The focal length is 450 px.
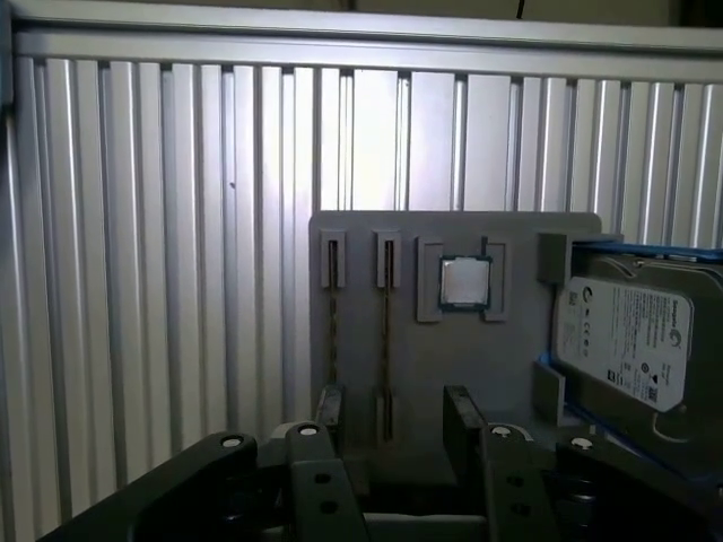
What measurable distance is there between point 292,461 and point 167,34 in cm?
29.8

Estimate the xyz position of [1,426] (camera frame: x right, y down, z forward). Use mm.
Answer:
(-254, 106, 311)

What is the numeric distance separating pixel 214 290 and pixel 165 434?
0.111 metres

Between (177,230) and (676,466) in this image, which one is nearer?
(676,466)

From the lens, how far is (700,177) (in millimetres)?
322

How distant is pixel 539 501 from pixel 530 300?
25.2 cm

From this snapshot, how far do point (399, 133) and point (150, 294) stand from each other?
20.4 centimetres

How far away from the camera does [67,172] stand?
29.5 cm

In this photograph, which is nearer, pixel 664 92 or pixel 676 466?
pixel 676 466

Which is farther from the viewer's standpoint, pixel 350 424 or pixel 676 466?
pixel 350 424

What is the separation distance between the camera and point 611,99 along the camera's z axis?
311mm

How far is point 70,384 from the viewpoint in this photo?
31.1 centimetres

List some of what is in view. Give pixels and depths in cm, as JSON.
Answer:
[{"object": "hard drive", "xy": [626, 339], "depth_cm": 23.8}, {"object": "processor chip", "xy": [464, 282], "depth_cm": 29.9}, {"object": "ram", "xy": [386, 326], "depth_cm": 30.7}, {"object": "gray holder", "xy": [429, 374], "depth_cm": 31.5}]

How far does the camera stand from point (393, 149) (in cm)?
30.6

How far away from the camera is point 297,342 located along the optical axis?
0.316 meters

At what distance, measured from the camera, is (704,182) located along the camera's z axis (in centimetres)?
32.2

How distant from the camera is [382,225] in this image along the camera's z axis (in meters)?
0.302

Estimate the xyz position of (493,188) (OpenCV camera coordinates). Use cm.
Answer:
(9.2, -6.2, 31.2)
